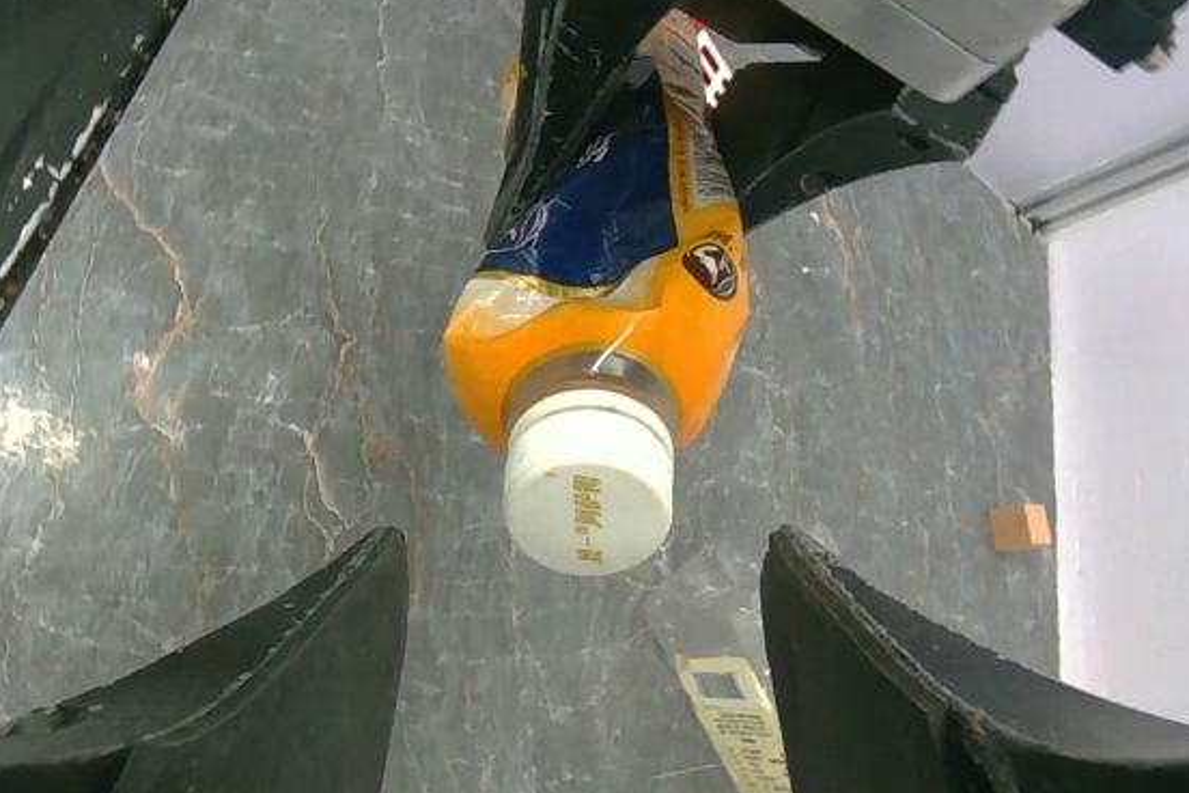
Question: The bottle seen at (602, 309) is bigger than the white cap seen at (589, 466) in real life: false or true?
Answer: true

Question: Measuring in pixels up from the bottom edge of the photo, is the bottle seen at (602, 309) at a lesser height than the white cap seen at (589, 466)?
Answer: no

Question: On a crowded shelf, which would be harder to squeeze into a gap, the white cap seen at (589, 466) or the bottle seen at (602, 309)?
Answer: the bottle

